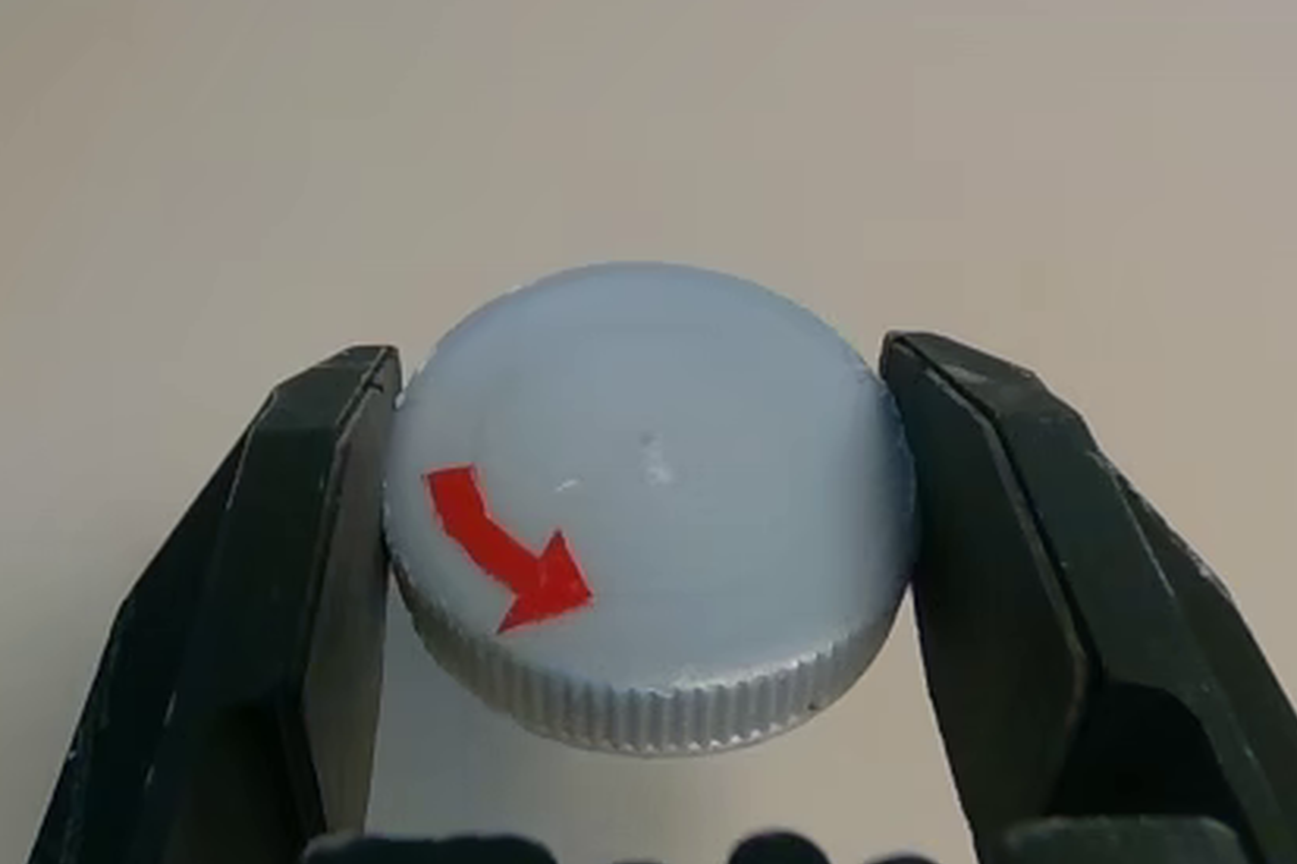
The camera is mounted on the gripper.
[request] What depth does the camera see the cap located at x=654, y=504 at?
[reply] about 11.1 centimeters
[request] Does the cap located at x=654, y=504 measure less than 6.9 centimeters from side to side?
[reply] yes
